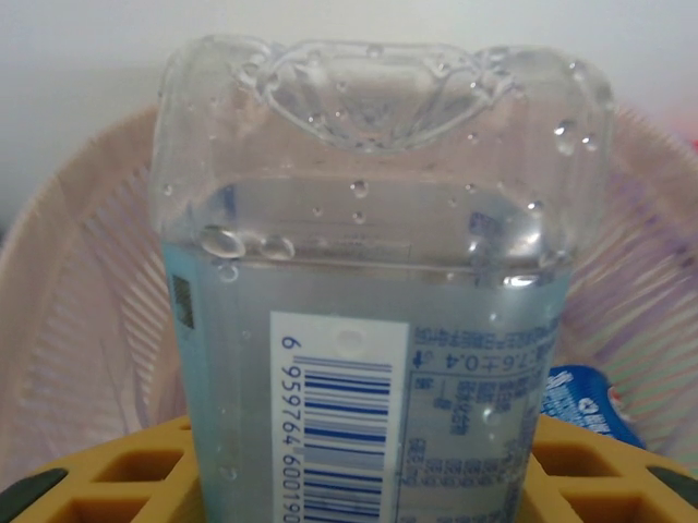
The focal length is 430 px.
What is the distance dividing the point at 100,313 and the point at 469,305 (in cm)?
16.7

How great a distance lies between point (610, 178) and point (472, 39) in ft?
0.766

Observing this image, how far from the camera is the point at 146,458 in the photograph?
6.9cm

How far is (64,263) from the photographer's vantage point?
0.503 feet

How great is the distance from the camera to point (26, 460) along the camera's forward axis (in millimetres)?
124

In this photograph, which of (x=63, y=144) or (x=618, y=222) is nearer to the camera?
(x=618, y=222)

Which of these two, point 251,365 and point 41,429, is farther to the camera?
point 41,429

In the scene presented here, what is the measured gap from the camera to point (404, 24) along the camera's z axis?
33.7 centimetres

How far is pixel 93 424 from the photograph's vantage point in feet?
0.518

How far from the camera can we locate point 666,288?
172 millimetres

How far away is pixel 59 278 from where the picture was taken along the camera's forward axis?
151 mm

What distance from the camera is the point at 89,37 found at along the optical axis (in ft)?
1.009

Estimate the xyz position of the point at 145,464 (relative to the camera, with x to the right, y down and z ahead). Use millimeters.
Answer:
(-32, 33, 69)

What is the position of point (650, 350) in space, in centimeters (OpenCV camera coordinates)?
(13.1, 3.8, 18.1)

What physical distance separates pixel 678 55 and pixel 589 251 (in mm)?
345

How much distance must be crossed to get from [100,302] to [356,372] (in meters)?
0.156
